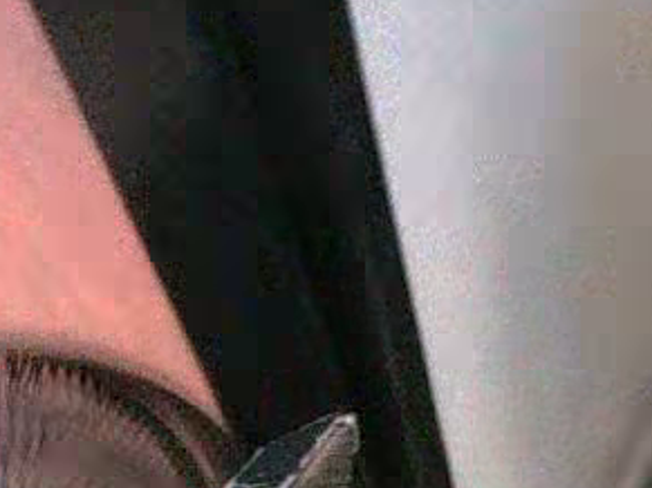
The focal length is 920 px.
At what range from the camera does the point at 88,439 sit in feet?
1.663

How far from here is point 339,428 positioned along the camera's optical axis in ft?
0.346

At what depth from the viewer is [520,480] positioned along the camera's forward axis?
644 millimetres

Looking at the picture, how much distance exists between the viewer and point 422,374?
1.511 ft

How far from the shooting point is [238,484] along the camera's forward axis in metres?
0.093

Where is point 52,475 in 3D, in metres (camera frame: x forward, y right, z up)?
(0.497, -0.142, -0.122)

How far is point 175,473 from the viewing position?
1.695 feet

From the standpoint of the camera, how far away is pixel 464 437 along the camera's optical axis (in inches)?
21.77

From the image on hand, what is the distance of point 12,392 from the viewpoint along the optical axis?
1.647ft

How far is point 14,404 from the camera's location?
1.643 feet
